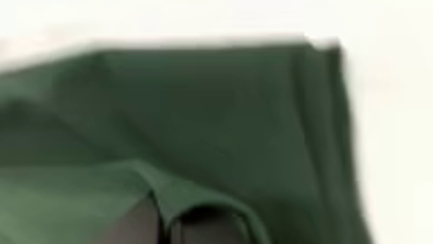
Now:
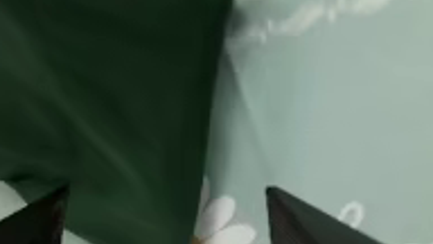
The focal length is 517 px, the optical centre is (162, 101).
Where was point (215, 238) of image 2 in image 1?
out of view
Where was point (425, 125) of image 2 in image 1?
out of view
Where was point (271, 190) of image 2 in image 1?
on the gripper
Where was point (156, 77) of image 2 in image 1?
out of view
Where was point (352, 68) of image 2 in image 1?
out of view
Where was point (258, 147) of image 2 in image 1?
out of view
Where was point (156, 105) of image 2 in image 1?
out of view
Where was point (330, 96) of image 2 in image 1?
out of view
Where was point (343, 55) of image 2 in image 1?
out of view
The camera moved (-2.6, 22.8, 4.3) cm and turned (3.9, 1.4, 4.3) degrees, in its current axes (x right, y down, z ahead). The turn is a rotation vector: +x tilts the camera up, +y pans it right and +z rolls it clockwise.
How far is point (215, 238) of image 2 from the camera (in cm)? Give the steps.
In image 1: out of view, so can't triangulate
Depth by eye ≈ 30.1 cm
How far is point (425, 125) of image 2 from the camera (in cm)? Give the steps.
In image 1: out of view, so can't triangulate
Depth by eye ≈ 21.3 cm
